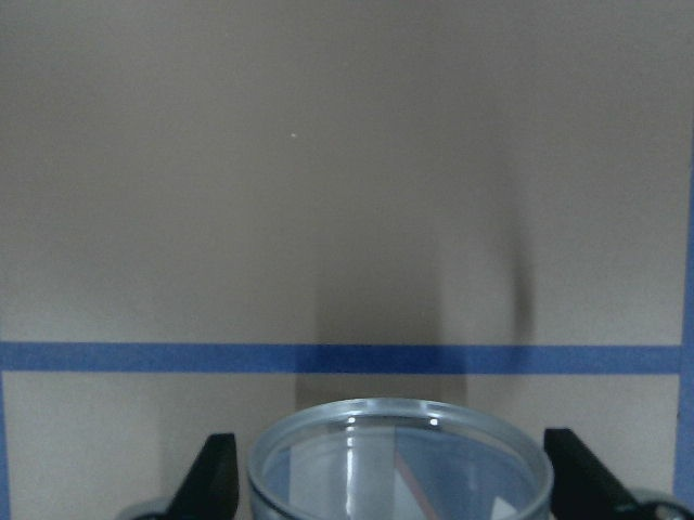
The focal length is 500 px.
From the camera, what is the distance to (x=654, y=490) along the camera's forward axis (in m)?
0.180

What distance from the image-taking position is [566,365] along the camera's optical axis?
0.176 m

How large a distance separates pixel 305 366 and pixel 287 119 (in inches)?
3.33

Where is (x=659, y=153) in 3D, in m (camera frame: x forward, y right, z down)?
(0.171, 0.106, -0.037)

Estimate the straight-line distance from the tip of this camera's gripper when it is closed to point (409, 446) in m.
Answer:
0.017

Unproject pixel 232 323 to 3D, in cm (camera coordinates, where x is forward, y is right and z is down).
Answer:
(17.2, -4.0, 2.1)

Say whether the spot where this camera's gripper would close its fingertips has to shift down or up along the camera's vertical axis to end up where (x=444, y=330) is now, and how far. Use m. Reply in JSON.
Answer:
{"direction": "up", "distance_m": 0.034}

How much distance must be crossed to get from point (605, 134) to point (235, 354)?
147 millimetres

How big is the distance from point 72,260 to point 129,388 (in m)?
0.048

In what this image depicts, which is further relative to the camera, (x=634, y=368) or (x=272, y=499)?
(x=634, y=368)

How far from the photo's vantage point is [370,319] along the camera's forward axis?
0.569ft

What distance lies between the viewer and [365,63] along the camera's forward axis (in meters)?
0.167

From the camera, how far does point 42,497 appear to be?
174 millimetres

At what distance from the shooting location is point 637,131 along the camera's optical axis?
0.558 ft

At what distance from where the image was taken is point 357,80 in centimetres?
16.8

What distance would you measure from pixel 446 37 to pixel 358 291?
90 mm

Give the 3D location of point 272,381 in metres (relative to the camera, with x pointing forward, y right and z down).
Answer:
(0.176, -0.026, 0.042)

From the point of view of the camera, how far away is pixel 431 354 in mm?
176

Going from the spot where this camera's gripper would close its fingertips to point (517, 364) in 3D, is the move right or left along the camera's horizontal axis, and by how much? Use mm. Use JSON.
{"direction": "right", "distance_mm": 47}

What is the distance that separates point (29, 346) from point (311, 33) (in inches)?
5.61

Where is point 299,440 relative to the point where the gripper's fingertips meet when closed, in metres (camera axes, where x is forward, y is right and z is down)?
(0.010, -0.029, 0.003)

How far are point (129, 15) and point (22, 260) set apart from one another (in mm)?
89

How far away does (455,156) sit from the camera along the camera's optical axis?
0.170m
